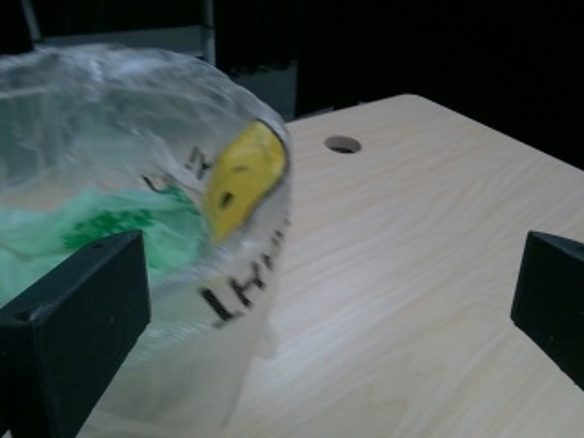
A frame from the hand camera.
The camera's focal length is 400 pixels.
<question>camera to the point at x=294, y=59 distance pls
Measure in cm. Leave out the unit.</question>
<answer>276.3</answer>
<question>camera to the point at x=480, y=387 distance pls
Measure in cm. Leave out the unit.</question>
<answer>27.1</answer>
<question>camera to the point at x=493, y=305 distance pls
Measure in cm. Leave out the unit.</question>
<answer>33.0</answer>
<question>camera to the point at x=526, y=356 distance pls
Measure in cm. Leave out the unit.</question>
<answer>29.4</answer>
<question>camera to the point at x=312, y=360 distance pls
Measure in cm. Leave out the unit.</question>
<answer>27.7</answer>
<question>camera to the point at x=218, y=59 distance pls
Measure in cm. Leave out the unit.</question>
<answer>244.8</answer>
